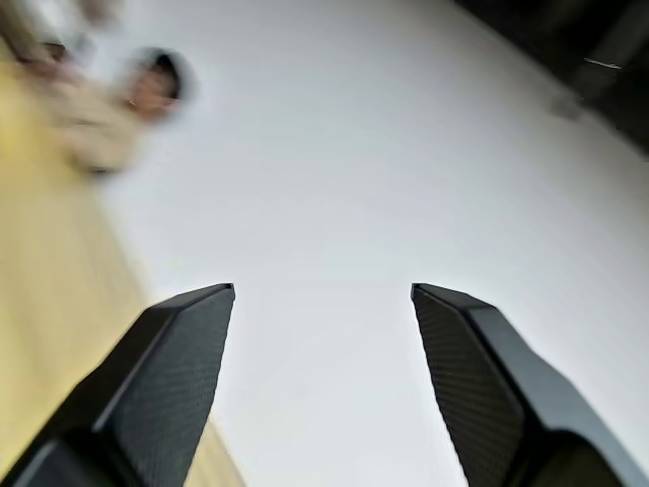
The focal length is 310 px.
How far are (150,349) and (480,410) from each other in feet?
0.224

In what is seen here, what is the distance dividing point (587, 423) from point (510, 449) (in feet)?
0.040

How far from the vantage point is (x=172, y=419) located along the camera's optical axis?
0.073 meters

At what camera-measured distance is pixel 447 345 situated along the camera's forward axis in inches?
2.96

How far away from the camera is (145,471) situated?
6.3 cm

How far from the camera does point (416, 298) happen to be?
98 mm

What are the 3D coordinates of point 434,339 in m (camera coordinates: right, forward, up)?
(0.029, 0.084, -0.021)

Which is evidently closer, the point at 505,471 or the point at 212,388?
the point at 505,471

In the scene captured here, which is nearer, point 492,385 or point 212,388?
point 492,385

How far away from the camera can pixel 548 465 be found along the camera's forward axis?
4.9 cm

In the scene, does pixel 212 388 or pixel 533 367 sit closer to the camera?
pixel 533 367

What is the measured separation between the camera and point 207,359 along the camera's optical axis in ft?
0.271

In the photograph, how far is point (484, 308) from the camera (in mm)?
71

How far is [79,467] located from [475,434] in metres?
0.074

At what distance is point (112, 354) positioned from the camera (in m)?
0.063

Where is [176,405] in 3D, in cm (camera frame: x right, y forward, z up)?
(-3.6, 7.4, -3.4)

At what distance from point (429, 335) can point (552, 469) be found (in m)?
0.041

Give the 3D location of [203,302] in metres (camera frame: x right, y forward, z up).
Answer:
(-0.032, 0.080, -0.011)

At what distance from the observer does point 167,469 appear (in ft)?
0.229

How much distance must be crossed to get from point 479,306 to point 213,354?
0.229 feet
